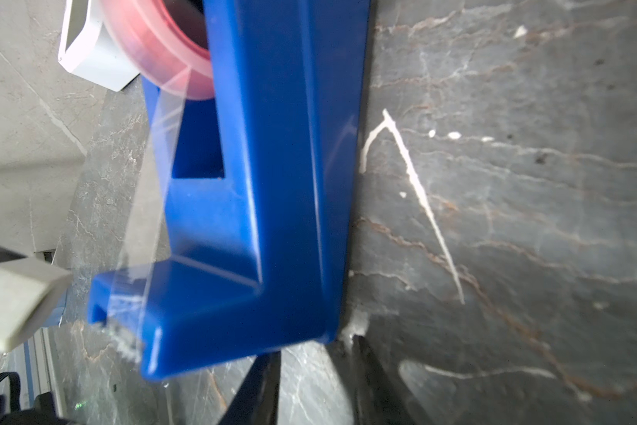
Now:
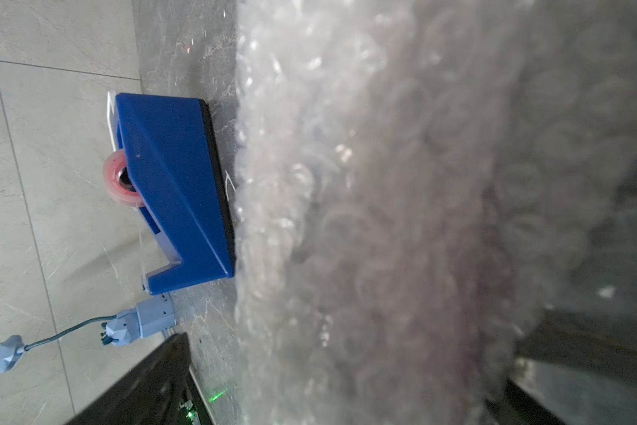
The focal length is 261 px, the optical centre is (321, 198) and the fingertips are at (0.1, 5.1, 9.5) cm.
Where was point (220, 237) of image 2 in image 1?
[337, 250]
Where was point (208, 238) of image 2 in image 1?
[321, 241]
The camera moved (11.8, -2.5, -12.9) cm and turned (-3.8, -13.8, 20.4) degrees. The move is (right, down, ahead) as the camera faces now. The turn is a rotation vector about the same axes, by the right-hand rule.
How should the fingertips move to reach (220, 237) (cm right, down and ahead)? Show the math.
In image 1: (337, 250)
Lens distortion: small
Without the rotation = (337, 250) rotated by (3.8, 13.8, -20.4) degrees = (416, 214)
Parallax in x = 416 - 220 = 196 px
Pixels from centre = 416 - 321 = 95 px
Depth = (focal length * move right - pixels from centre * move ahead) / parallax = (261 * 11.8 - 95 * (-12.9)) / 196 = (3079.8 - (-1225.5)) / 196 = 4305.3 / 196 = 22.0 cm
Right of the camera ≈ -8.5 cm
Down from the camera ≈ 3.0 cm
From the fingertips = (right, down, depth) - fingertips = (-8.5, 3.0, 22.0) - (0.1, 5.1, 9.5) = (-8.6, -2.1, 12.5) cm
Between the fingers? no
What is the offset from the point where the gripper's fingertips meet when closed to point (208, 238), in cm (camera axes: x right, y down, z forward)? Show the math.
In image 1: (321, 241)
Lens distortion: small
Without the rotation = (321, 241) rotated by (3.8, 13.8, -20.4) degrees = (396, 211)
Parallax in x = 396 - 208 = 188 px
Pixels from centre = 396 - 321 = 75 px
Depth = (focal length * move right - pixels from centre * move ahead) / parallax = (261 * 11.8 - 75 * (-12.9)) / 188 = (3079.8 - (-967.5)) / 188 = 4047.3 / 188 = 21.5 cm
Right of the camera ≈ -9.3 cm
Down from the camera ≈ 3.0 cm
From the fingertips = (right, down, depth) - fingertips = (-9.3, 3.0, 21.5) - (0.1, 5.1, 9.5) = (-9.4, -2.1, 12.0) cm
Between the fingers? no
